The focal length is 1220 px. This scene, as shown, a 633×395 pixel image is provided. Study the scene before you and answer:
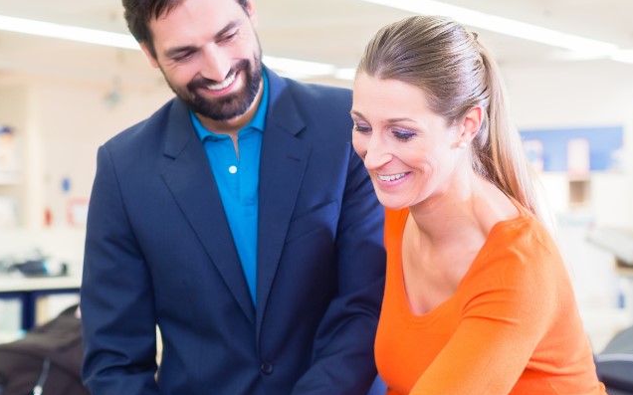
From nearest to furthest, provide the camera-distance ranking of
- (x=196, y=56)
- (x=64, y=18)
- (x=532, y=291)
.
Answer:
(x=532, y=291) < (x=196, y=56) < (x=64, y=18)

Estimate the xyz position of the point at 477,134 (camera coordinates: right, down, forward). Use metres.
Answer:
(0.22, -0.09, 1.71)

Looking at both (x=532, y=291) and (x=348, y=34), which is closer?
(x=532, y=291)

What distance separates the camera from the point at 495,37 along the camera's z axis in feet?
34.2

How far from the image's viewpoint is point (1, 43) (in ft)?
40.1

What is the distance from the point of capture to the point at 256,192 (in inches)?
78.0

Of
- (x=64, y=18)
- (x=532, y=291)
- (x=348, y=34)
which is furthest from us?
(x=348, y=34)

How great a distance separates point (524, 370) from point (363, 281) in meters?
0.38

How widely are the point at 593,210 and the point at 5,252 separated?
643 centimetres

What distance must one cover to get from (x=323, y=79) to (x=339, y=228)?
1266cm

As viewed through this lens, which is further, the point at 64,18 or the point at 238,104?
the point at 64,18

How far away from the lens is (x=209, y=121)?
1.97 m

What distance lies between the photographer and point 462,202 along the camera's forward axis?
1650 millimetres

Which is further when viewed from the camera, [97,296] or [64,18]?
[64,18]

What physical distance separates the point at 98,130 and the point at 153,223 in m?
12.1

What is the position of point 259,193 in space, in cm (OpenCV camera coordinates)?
(-9, -1, 194)

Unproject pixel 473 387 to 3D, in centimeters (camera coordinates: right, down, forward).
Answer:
(19, 23, 148)

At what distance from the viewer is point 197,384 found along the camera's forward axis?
193cm

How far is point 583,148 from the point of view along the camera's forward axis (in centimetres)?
1321

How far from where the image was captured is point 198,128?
6.52 ft

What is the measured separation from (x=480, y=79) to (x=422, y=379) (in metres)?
0.43

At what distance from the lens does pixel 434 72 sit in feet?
5.30

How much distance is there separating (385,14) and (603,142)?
3169 millimetres
